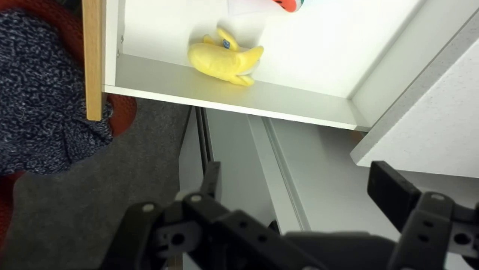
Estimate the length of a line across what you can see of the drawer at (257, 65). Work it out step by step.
Actual span ≈ 50.4 cm
Edge pixels: (85, 65), (425, 65)
Apparent span = 425 - 85 = 340 px
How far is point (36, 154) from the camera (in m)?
0.716
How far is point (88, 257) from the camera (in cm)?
236.0
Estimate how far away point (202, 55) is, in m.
0.441
